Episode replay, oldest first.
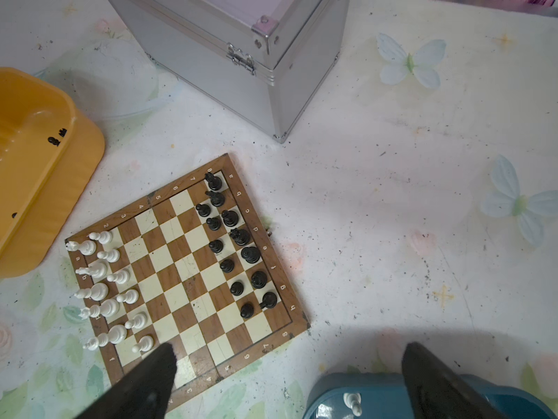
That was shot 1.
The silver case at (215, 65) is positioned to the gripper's left.
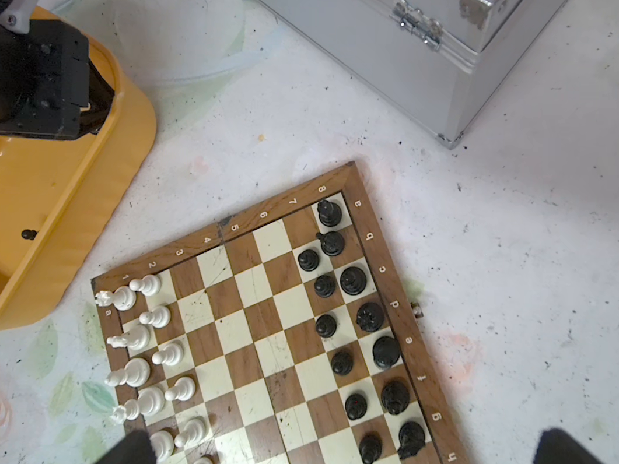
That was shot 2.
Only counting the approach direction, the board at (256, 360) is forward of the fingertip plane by six inches.
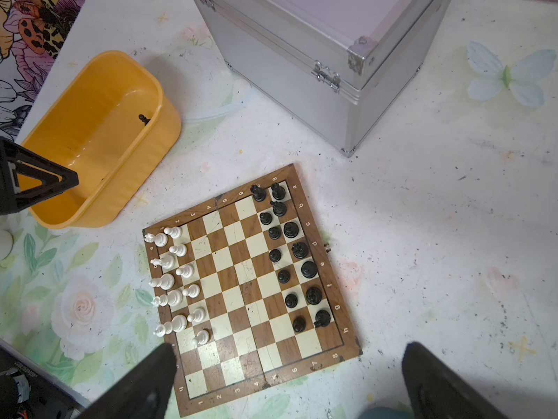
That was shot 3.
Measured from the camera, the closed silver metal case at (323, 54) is eight inches away.
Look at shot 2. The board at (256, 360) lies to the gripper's left.
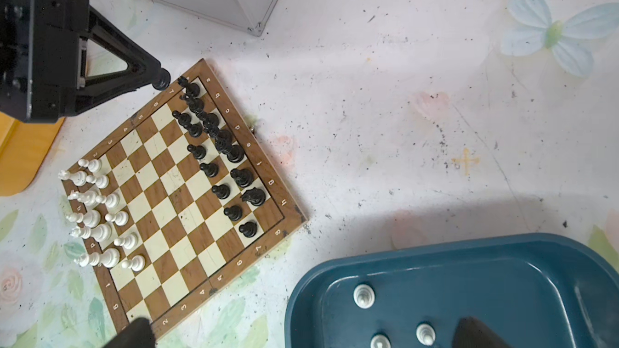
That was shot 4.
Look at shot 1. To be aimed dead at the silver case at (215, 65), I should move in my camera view up.
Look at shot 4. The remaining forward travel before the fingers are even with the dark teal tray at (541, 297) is five inches.
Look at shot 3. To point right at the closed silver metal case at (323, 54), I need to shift one inch to the right and five inches up.
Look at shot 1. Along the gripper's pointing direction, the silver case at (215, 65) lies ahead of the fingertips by ten inches.
